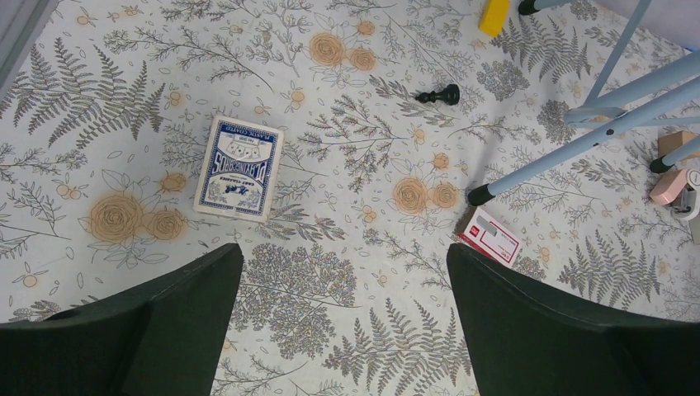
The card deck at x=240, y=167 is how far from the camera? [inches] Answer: 12.7 inches.
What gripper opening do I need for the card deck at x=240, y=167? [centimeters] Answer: 6.4 centimeters.
